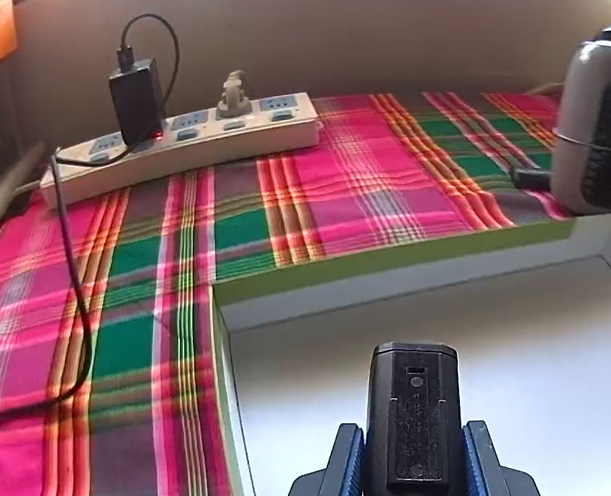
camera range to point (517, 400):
17.5 cm
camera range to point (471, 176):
33.1 cm
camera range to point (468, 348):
20.1 cm
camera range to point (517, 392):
17.8 cm
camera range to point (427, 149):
37.0 cm
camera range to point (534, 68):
51.2 cm
